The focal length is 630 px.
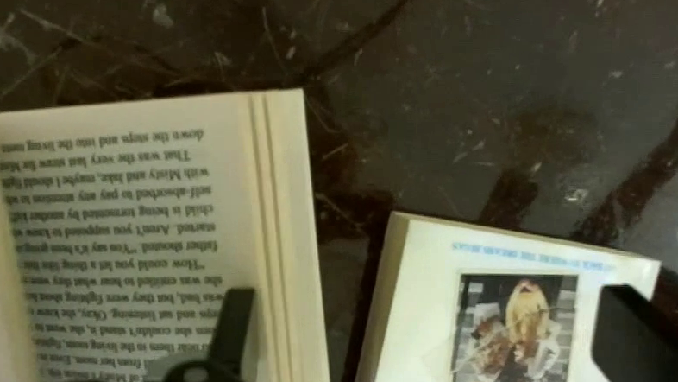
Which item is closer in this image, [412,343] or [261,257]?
[261,257]

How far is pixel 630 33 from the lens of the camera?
0.243 meters

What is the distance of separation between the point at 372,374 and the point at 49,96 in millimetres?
143

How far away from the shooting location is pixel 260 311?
0.156 m

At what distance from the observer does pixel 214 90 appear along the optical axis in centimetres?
21.0

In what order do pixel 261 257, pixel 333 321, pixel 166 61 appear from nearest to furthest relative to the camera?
1. pixel 261 257
2. pixel 166 61
3. pixel 333 321

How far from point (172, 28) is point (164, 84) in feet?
0.058

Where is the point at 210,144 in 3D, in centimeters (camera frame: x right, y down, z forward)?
(-3.1, -1.1, 15.1)

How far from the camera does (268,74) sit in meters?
0.214

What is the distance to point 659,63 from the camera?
0.248 m

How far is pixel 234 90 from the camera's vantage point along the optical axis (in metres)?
0.211

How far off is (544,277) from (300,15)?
0.416 ft

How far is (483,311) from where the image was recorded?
0.228 metres

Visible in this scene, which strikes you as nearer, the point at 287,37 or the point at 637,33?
the point at 287,37

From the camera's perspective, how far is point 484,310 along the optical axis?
0.748ft

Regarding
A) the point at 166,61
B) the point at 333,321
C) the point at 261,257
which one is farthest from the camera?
the point at 333,321

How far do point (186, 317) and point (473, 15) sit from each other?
5.66 inches

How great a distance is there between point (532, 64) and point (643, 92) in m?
0.048

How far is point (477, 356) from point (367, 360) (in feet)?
0.131

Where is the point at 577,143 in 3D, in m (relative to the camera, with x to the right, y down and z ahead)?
(0.089, -0.018, 0.244)

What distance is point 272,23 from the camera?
21.2cm

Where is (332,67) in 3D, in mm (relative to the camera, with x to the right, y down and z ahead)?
(-2, -42, 218)
